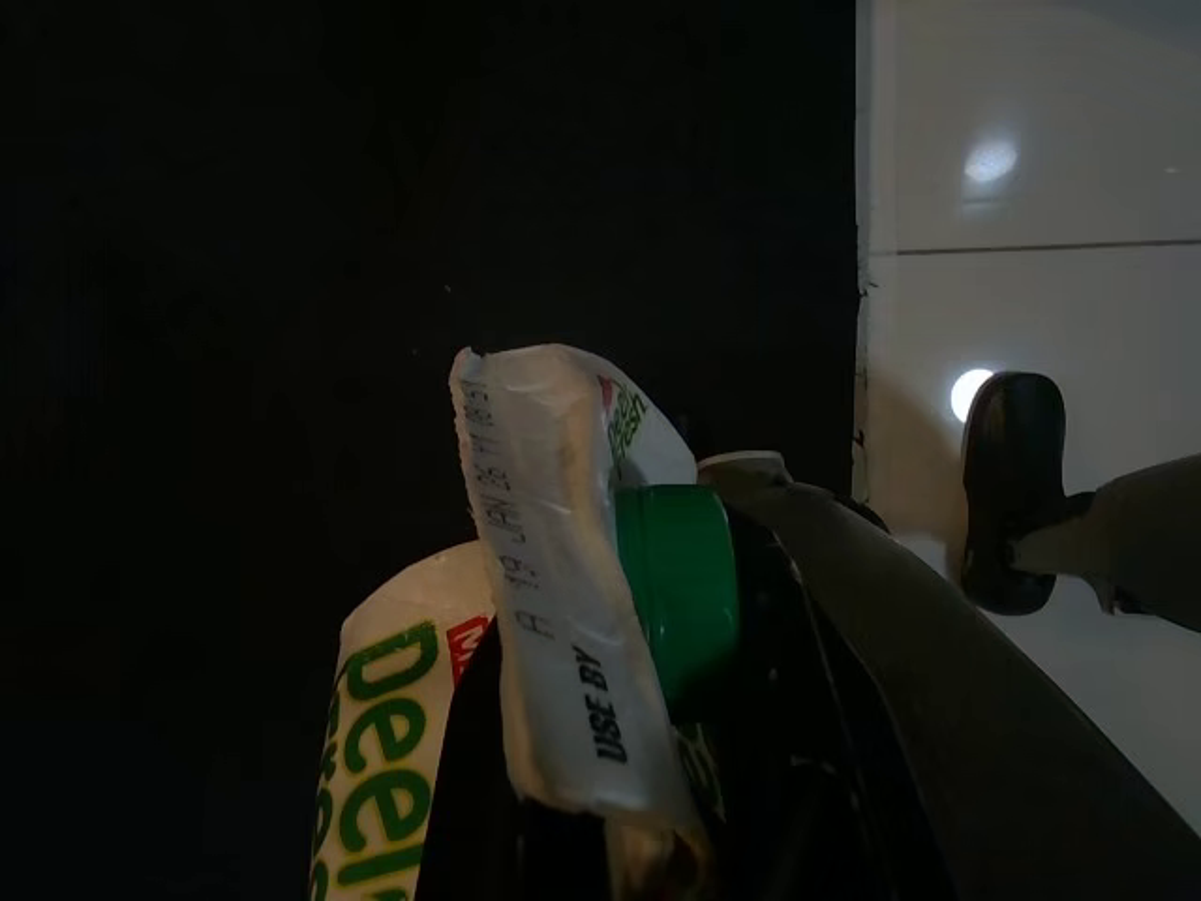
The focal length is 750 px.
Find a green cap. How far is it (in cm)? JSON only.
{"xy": [676, 580], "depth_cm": 8.0}
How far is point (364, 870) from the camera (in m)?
0.132
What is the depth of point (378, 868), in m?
0.132
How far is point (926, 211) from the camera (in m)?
0.583
